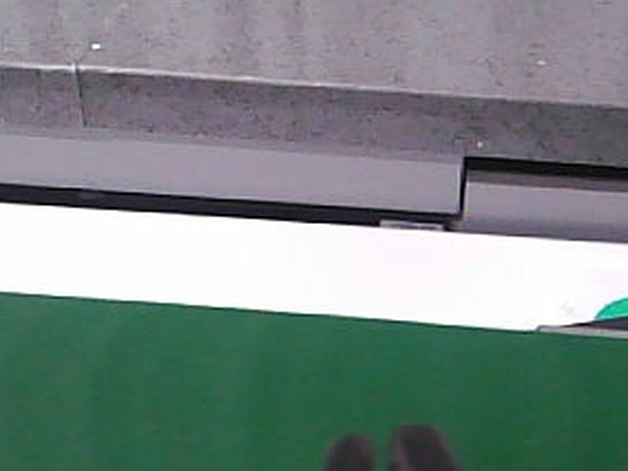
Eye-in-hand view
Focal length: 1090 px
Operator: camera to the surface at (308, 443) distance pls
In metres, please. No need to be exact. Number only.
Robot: 0.41
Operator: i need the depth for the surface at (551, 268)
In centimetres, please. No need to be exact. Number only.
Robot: 61
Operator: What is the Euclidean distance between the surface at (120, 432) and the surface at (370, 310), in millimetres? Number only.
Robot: 200
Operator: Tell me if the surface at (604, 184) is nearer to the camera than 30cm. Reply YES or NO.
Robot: NO.
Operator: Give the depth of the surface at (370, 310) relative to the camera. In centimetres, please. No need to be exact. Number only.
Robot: 58
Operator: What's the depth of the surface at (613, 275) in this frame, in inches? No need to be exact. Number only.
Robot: 24
